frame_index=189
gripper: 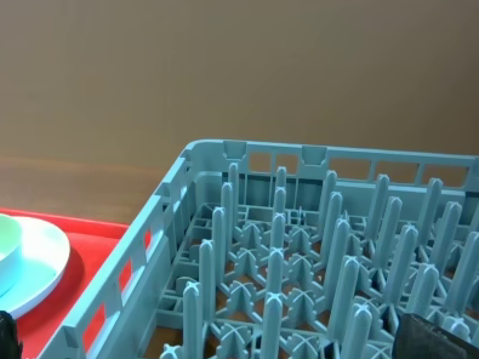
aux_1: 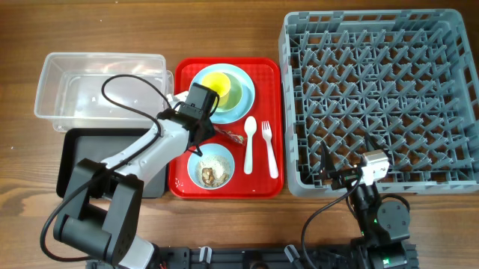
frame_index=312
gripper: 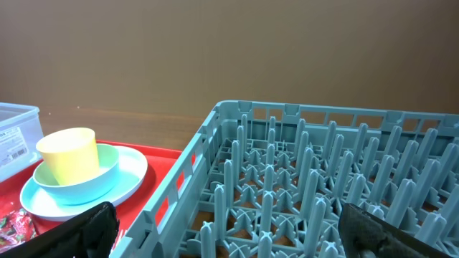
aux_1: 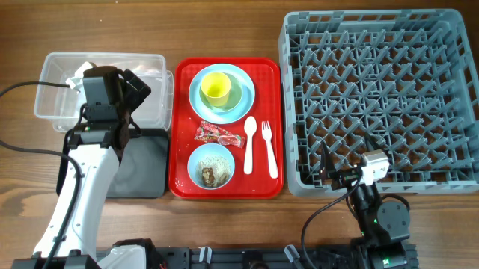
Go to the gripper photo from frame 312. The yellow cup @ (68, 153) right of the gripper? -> no
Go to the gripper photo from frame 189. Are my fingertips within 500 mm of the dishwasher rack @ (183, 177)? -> yes
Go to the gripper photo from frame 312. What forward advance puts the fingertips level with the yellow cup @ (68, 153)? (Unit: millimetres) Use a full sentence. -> The fingertips would draw level with the yellow cup @ (68, 153) after a forward move of 203 mm.
